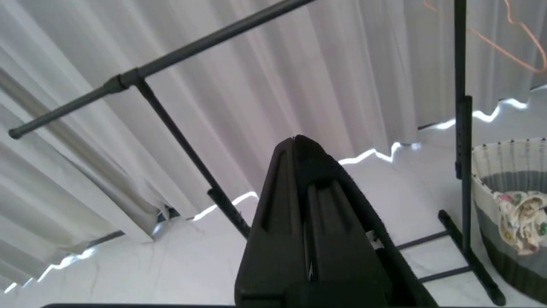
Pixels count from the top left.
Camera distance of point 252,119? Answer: Roughly 1538 mm.
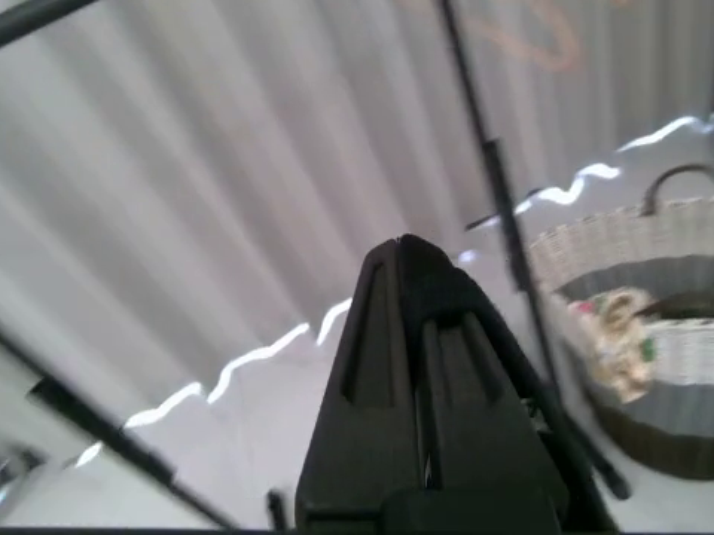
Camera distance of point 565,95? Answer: Roughly 1583 mm.
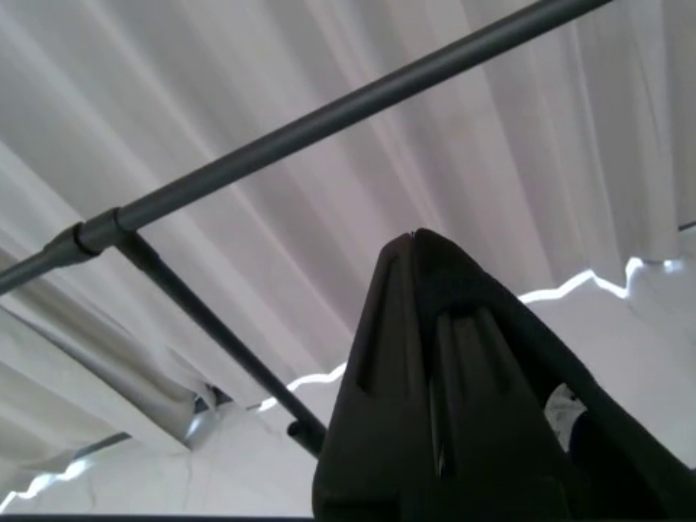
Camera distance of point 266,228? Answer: Roughly 1348 mm.
